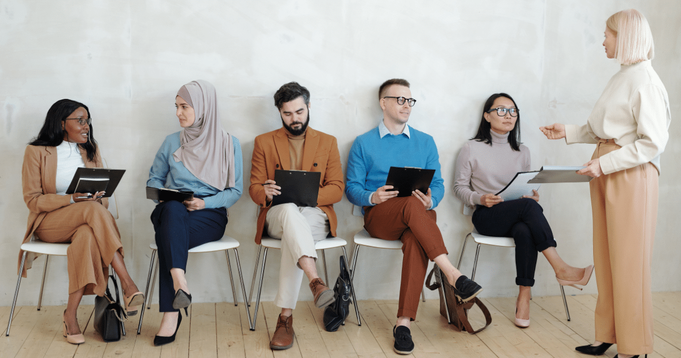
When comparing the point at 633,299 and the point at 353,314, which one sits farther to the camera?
the point at 353,314

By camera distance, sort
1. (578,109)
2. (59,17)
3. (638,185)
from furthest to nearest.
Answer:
1. (578,109)
2. (59,17)
3. (638,185)

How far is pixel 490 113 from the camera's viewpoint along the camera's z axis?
3168 mm

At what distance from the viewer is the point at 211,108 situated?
9.23ft

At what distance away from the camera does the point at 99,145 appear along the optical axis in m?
2.92

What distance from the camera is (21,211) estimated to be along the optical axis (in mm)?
2889

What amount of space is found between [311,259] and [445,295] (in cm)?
82

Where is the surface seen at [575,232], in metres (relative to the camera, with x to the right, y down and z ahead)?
(1.60, 0.37, 3.42)

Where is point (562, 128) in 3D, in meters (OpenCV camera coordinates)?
(1.14, -0.26, 2.58)

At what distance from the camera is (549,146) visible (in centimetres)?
337

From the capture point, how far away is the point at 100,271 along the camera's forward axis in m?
2.46

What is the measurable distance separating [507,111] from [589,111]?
689 millimetres

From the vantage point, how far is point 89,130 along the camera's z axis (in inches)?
110

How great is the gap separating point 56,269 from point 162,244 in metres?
0.97

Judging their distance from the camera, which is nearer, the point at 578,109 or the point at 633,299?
the point at 633,299

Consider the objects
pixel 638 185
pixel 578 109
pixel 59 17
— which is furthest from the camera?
pixel 578 109

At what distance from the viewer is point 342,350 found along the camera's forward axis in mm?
2426

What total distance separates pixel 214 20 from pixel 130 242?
55.2 inches

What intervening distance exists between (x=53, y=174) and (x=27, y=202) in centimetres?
18

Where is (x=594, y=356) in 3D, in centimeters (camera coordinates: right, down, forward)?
(122, 85, 242)

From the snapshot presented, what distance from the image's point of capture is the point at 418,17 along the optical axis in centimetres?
315

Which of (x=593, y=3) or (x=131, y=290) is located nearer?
(x=131, y=290)

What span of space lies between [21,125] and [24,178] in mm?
432
